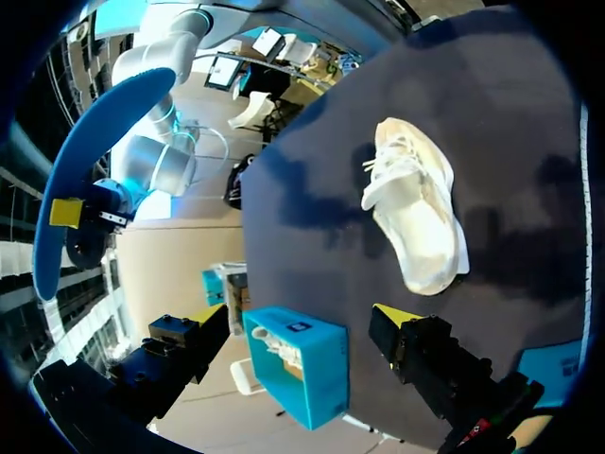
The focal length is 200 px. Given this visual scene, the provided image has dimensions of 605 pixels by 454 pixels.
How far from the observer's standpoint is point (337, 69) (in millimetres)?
1365

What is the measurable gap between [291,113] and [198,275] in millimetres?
2161

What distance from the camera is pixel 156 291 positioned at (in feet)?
6.01

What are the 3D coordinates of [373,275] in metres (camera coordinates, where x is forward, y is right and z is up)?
(0.381, 0.148, -0.088)

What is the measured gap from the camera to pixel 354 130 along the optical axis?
1.329ft

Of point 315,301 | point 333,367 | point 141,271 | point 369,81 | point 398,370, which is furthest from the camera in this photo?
point 141,271

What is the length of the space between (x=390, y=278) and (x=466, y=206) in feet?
0.63

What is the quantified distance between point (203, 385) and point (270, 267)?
217.8 cm

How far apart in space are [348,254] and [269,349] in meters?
0.40

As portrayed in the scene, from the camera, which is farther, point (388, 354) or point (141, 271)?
point (141, 271)

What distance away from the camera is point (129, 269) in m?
1.64

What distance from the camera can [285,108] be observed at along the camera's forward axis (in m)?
2.07

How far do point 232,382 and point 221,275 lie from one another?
4.668ft

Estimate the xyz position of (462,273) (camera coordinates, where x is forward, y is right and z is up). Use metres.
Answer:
(0.230, 0.251, -0.065)

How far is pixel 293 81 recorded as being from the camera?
2020 mm

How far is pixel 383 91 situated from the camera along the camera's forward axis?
0.32 meters

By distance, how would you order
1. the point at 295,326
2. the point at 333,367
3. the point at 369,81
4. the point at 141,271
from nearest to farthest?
1. the point at 369,81
2. the point at 333,367
3. the point at 295,326
4. the point at 141,271

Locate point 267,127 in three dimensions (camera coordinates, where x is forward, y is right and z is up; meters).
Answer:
(2.141, -0.401, 1.254)

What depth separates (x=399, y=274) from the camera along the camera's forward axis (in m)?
0.33

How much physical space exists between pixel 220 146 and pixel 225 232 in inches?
40.04

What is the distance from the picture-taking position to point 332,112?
0.46 m

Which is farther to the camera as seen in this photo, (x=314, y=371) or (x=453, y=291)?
(x=314, y=371)

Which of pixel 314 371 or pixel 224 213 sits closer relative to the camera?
pixel 314 371
